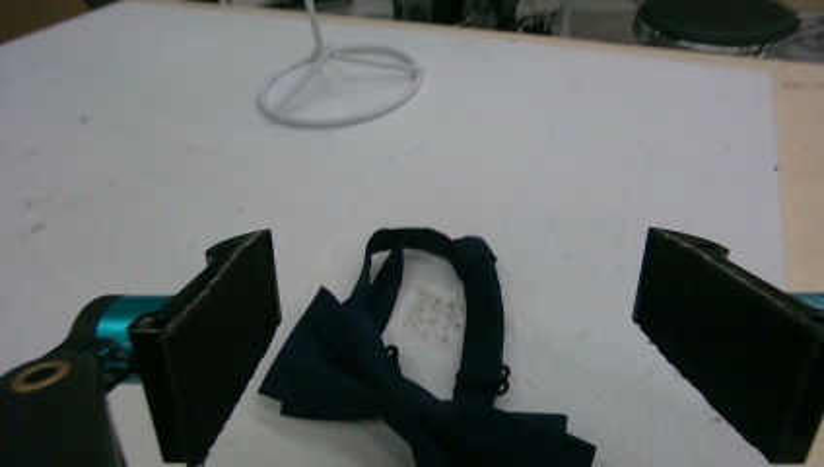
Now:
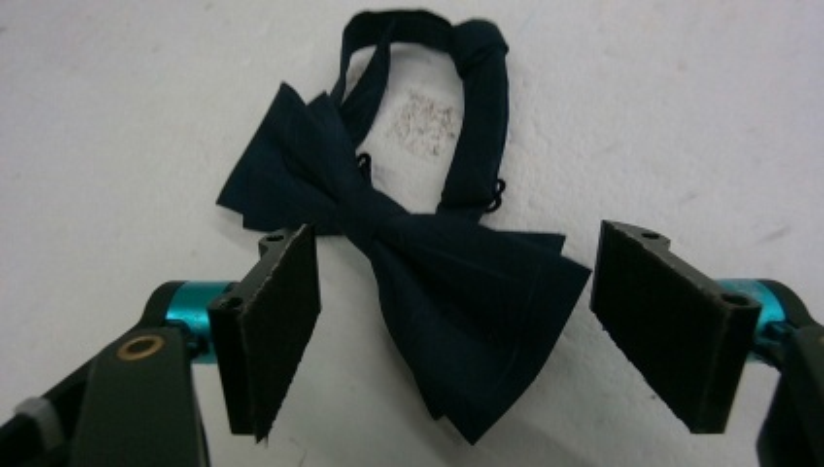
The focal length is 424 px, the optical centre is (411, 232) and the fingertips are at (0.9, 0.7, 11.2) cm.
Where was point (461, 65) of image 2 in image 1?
[461, 270]
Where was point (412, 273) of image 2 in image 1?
[443, 454]
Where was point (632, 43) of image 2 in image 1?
[582, 251]
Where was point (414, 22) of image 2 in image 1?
[422, 236]
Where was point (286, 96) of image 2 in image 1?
[325, 298]
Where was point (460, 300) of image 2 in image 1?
out of view
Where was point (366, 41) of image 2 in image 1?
[381, 247]
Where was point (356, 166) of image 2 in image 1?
[386, 357]
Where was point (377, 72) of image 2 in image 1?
[393, 274]
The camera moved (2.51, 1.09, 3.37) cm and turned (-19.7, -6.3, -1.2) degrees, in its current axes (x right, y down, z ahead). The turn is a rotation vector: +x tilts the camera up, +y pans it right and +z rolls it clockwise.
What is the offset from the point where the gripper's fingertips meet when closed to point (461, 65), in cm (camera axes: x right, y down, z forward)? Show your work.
Match in image 1: (461, 270)
Lens distortion: small
Corrected for the turn = (461, 270) rotated by (19.7, 6.3, 1.2) degrees = (512, 122)
Parallax in y = 122 − 65 = 57 px
Pixels from centre = 122 − 232 = -110 px
Depth = (focal length × move down − pixels from centre × move ahead) / parallax = (424 × 1.09 − (-110) × 3.37) / 57 = (462.16 − (-370.7)) / 57 = 832.86 / 57 = 14.6 cm
Right of the camera = (x − centre x) × depth / focal length = (461 − 411) × 14.6 / 424 = 1.7 cm
Down from the camera = (y − centre y) × depth / focal length = (65 − 232) × 14.6 / 424 = -5.8 cm
From the fingertips = (right, down, depth) − fingertips = (1.7, -5.8, 14.6) − (0.9, 0.7, 11.2) = (0.8, -6.5, 3.4) cm
Would the fingertips close on that exact spot? no
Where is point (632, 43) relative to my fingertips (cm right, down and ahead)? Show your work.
Match in image 1: (582, 251)
Lens distortion: small
Corrected for the turn = (582, 251) rotated by (19.7, 6.3, 1.2) degrees = (650, 103)
Parallax in y = 103 − 43 = 60 px
Pixels from centre = 103 − 232 = -129 px
Depth = (focal length × move down − pixels from centre × move ahead) / parallax = (424 × 1.09 − (-129) × 3.37) / 60 = (462.16 − (-434.73)) / 60 = 896.89 / 60 = 14.9 cm
Right of the camera = (x − centre x) × depth / focal length = (632 − 411) × 14.9 / 424 = 7.8 cm
Down from the camera = (y − centre y) × depth / focal length = (43 − 232) × 14.9 / 424 = -6.6 cm
From the fingertips = (right, down, depth) − fingertips = (7.8, -6.6, 14.9) − (0.9, 0.7, 11.2) = (6.9, -7.3, 3.7) cm
Would the fingertips close on that exact spot? no
